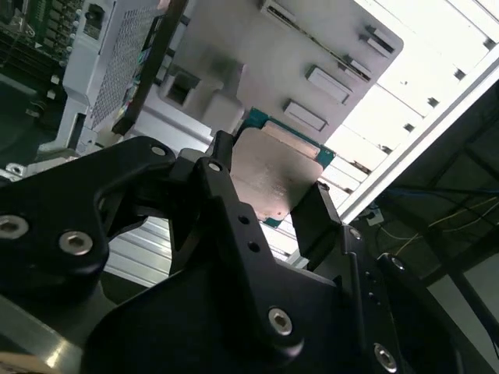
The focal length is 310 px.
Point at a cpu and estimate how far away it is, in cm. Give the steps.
Location: (269, 168)
Edge pixels: (235, 142), (305, 193)
Size in the image = √((305 - 235)² + (193 - 142)²) = 87 px
Real size ≈ 4.2 cm
Distance = focal length · real size / size in the image = 310 · 4.2 / 87 = 15.0 cm
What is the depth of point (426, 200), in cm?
143.2
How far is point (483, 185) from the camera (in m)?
1.365
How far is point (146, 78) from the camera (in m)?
0.355
